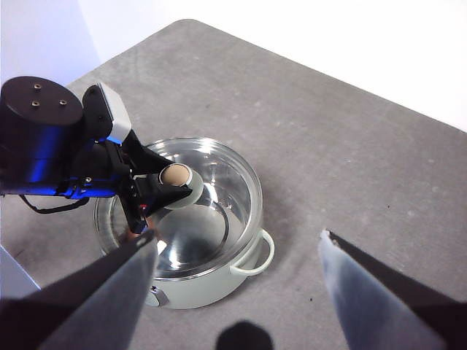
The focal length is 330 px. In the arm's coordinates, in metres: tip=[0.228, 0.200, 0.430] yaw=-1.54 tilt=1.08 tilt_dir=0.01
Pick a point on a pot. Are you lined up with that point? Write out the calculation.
Pot: at (220, 288)
Spot straight below the gripper: below the picture
Offset right in the picture ≈ -0.012 m
Offset up in the picture ≈ 0.110 m
Picture right, in the arm's axes = (cos(yaw), sin(yaw)) = (cos(-1.54), sin(-1.54)) = (0.031, -1.000)
Picture up, in the arm's axes = (-sin(yaw), cos(yaw)) = (1.000, 0.031)
Move = offset right × picture right + offset up × picture up = -0.012 × (0.031, -1.000) + 0.110 × (1.000, 0.031) = (0.110, 0.015) m
Target = tip + move = (0.228, 0.200) + (0.110, 0.015) = (0.338, 0.215) m
Distance to move = √(0.110² + 0.015²) = 0.111 m
Lined up (within 0.02 m)? 0.111 ≥ 0.02, so no
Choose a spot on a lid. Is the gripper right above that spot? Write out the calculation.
Lid: at (227, 183)
Spot straight below the gripper: below the picture
Offset right in the picture ≈ -0.006 m
Offset up in the picture ≈ 0.276 m
Picture right, in the arm's axes = (cos(yaw), sin(yaw)) = (cos(-1.54), sin(-1.54)) = (0.031, -1.000)
Picture up, in the arm's axes = (-sin(yaw), cos(yaw)) = (1.000, 0.031)
Move = offset right × picture right + offset up × picture up = -0.006 × (0.031, -1.000) + 0.276 × (1.000, 0.031) = (0.276, 0.015) m
Target = tip + move = (0.228, 0.200) + (0.276, 0.015) = (0.504, 0.215) m
Distance to move = √(0.276² + 0.015²) = 0.276 m
Lined up (within 0.02 m)? 0.276 ≥ 0.02, so no
